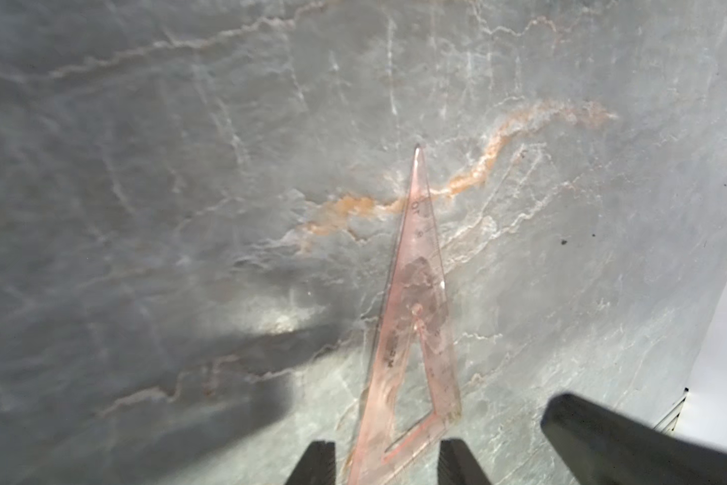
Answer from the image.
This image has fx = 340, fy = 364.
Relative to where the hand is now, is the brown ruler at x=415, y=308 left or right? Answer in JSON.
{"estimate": "right"}

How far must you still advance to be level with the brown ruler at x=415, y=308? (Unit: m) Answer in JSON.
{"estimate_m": 0.042}

